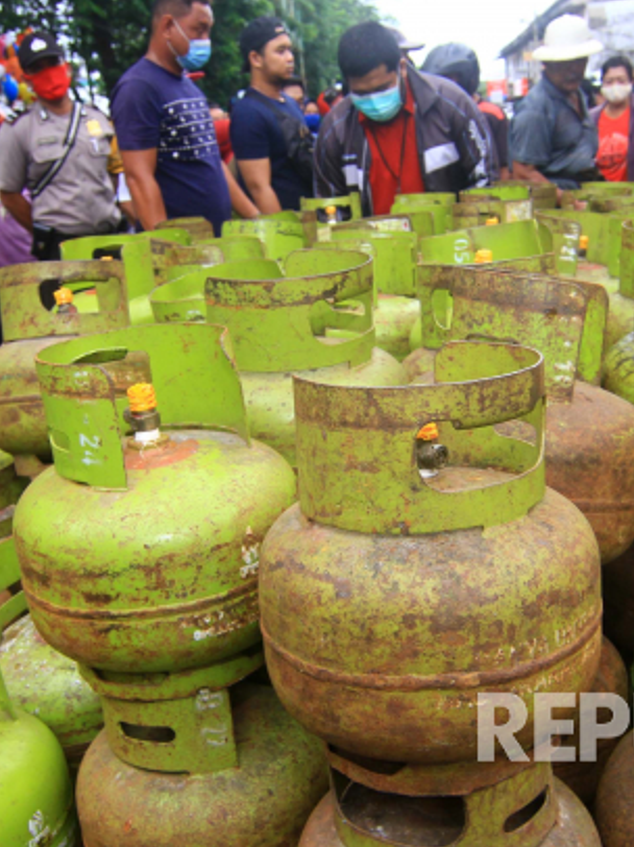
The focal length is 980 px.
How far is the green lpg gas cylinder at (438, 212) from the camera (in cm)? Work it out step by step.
Opposite edges: (391, 213), (452, 213)
Actual size ~ 29.8 cm
Apparent size = 452 - 391 = 61 px
Depth = focal length * actual size / apparent size = 980 * 29.8 / 61 = 478.8 cm
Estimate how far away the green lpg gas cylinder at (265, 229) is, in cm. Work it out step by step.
Opposite edges: (221, 235), (301, 224)
Actual size ~ 35.5 cm
Apparent size = sqrt((301 - 221)**2 + (235 - 224)**2) = 81 px
Depth = focal length * actual size / apparent size = 980 * 35.5 / 81 = 429.5 cm
